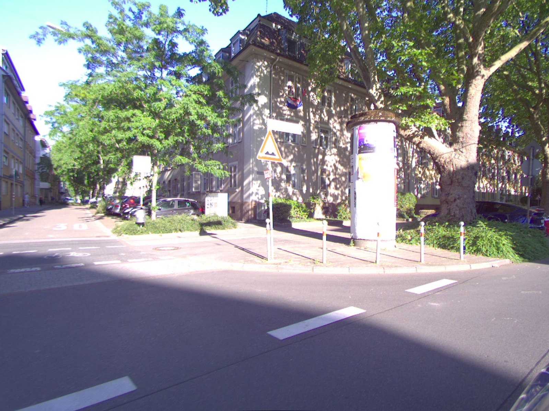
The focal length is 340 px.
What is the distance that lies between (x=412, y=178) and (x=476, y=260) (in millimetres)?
25719

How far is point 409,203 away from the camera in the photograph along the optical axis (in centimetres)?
2653

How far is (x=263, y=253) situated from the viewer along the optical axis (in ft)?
28.9

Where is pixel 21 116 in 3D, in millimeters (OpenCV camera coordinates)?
(-31253, -10619, 42351)

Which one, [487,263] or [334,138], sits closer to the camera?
[487,263]

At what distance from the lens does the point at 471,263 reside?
801 centimetres

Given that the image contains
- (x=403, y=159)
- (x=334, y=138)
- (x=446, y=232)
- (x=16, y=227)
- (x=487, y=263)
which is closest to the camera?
(x=487, y=263)

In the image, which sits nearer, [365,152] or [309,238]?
[365,152]

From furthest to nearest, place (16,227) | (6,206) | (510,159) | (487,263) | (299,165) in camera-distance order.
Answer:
(510,159), (6,206), (299,165), (16,227), (487,263)

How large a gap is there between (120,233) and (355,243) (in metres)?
9.42

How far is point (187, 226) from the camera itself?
15.1 m

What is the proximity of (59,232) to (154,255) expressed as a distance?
29.9 ft

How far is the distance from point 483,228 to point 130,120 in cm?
1398

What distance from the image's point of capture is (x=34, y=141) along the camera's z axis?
61449mm

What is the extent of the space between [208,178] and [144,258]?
65.1 feet

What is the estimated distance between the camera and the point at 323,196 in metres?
24.5

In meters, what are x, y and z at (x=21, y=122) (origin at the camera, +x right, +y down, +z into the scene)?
(-31.44, -10.00, 42.58)

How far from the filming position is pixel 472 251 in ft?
31.7

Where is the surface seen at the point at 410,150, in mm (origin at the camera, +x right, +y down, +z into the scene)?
(12954, -5053, 32188)

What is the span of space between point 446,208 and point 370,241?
4.17 m

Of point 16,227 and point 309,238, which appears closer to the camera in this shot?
point 309,238

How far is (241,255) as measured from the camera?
8542 mm

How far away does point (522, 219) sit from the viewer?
501 inches
